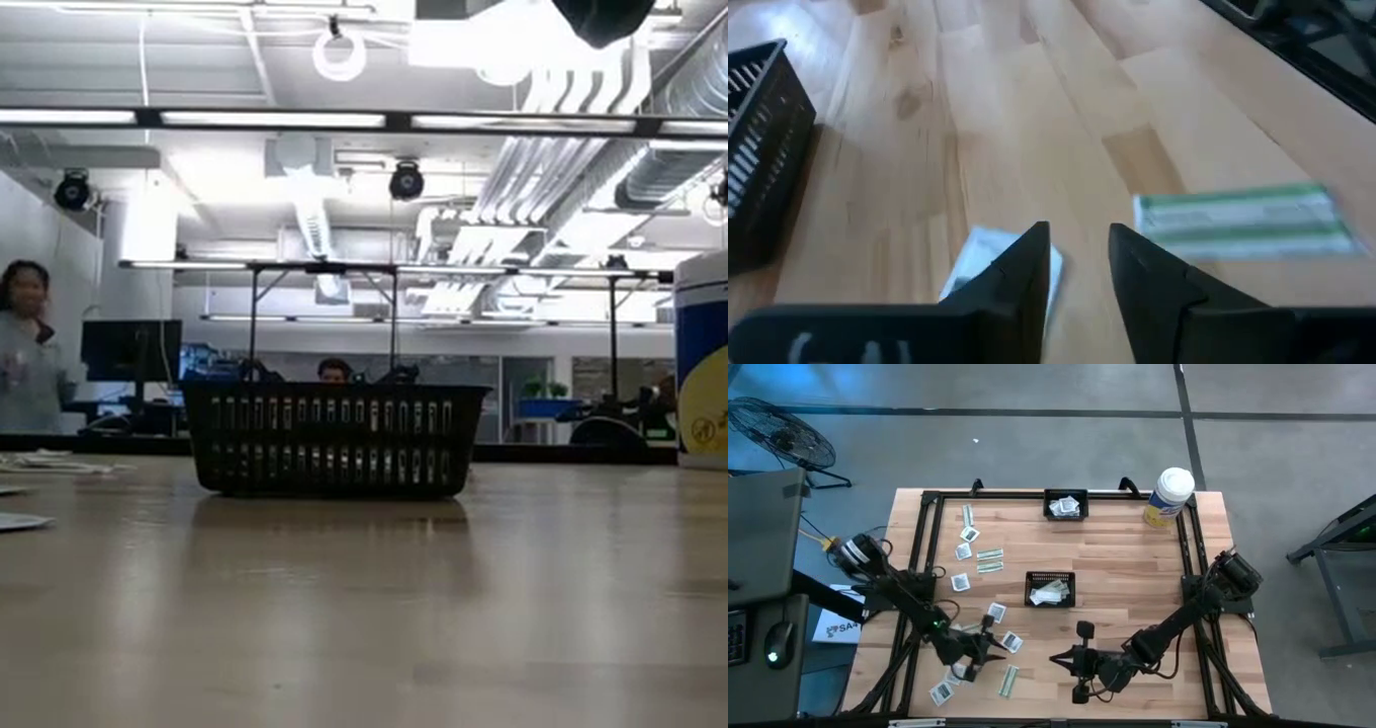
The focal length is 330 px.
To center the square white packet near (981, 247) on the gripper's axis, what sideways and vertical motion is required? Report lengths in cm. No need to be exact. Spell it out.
left: four centimetres and down: two centimetres
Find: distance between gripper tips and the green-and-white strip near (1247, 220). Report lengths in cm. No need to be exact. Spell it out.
eight centimetres
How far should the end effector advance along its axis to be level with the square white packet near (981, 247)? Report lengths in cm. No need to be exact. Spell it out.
four centimetres
